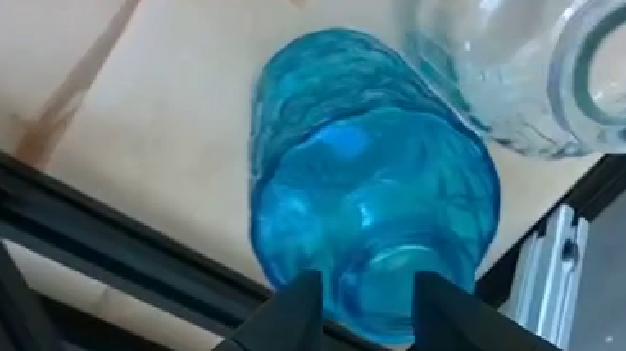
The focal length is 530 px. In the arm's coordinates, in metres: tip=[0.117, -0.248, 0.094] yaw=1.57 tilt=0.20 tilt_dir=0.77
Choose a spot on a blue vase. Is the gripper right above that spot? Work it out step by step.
Blue vase: at (376, 197)
Where the gripper would land: (372, 288)
Gap right in the image ~ 0.003 m
Gap up in the image ~ 0.015 m
Image right, in the arm's axes = (cos(yaw), sin(yaw)) = (cos(1.57), sin(1.57)) = (0.001, 1.000)
Image up, in the arm's axes = (-sin(yaw), cos(yaw)) = (-1.000, 0.001)
Move = gap right * image right + gap up * image up = 0.003 * (0.001, 1.000) + 0.015 * (-1.000, 0.001) = (-0.015, 0.003) m
New position = tip + move = (0.117, -0.248) + (-0.015, 0.003) = (0.102, -0.245) m
Distance to move = sqrt((-0.015)**2 + 0.003**2) = 0.015 m
Lined up (within 0.02 m)? 0.015 < 0.02, so yes
